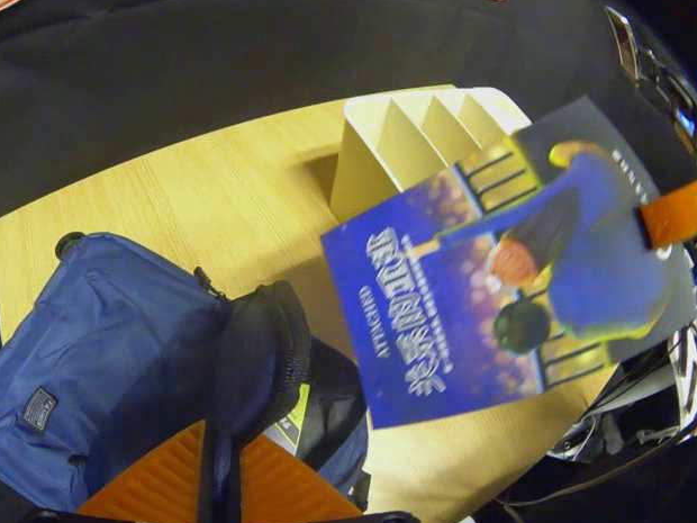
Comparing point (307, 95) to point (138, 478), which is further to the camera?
point (307, 95)

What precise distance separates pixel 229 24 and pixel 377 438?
63.6cm

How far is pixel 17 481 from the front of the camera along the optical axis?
6.79 inches

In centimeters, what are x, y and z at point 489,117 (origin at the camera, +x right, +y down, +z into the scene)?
(25.3, -25.5, 51.6)

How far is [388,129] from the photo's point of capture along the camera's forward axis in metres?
0.48

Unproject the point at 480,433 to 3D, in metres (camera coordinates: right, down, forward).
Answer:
(0.214, 0.260, 0.442)

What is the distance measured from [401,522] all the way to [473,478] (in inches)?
18.56

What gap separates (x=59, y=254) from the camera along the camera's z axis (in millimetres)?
413

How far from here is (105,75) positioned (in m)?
0.33

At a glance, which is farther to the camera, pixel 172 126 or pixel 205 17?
pixel 172 126

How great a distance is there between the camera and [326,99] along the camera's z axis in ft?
2.16

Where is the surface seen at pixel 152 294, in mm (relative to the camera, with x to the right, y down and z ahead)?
(-198, 38, 326)

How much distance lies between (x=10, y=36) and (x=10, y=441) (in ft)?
1.69

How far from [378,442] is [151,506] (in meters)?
0.40

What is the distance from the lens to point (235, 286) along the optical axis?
0.46 metres

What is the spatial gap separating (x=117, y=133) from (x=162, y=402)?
44.8 cm

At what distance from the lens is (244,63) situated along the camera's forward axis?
0.46m

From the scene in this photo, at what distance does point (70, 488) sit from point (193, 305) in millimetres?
267

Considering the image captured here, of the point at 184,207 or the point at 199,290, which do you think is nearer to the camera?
the point at 199,290

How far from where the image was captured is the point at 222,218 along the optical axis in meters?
0.51

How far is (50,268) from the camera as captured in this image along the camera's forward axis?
1.320ft
